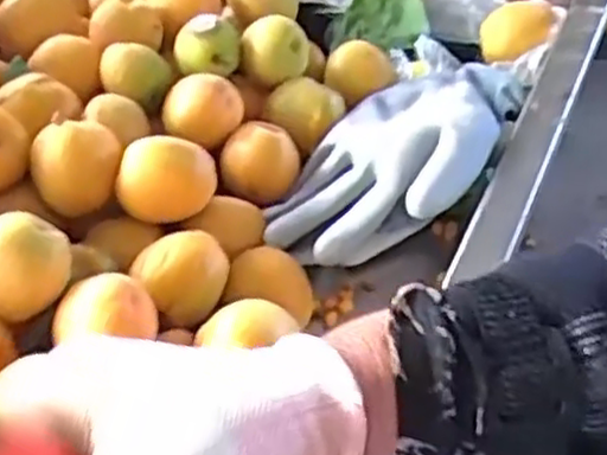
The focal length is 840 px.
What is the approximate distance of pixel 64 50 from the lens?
1.763 ft

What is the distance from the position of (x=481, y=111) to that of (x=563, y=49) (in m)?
0.10

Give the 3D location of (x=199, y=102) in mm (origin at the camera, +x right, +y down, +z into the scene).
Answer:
(-63, -76, 509)

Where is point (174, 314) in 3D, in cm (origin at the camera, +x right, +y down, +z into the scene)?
(-6.7, 4.6, 43.5)

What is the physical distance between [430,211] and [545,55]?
187mm

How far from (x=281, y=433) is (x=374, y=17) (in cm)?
46.1

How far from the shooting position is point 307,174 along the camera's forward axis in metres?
0.53

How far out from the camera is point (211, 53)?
1.752 ft

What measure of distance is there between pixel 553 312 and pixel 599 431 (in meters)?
0.05

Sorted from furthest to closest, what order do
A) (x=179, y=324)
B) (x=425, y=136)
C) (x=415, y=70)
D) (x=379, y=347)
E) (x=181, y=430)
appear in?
(x=415, y=70), (x=425, y=136), (x=179, y=324), (x=379, y=347), (x=181, y=430)

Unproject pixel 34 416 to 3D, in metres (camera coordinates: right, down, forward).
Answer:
(-0.078, 0.055, 0.243)

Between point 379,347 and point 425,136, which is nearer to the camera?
point 379,347

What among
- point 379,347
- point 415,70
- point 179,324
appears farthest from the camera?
point 415,70

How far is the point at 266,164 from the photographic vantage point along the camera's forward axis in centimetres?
51.8

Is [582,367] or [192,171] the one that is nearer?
[582,367]

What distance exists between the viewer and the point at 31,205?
469mm

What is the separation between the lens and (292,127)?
1.756ft

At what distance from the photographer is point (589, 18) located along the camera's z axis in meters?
0.60

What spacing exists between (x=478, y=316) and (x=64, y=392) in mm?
141

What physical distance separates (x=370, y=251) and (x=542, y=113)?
0.14 m

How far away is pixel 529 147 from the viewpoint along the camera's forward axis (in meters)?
0.50

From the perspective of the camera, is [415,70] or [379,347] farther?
[415,70]

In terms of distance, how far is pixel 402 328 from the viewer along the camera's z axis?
290 millimetres
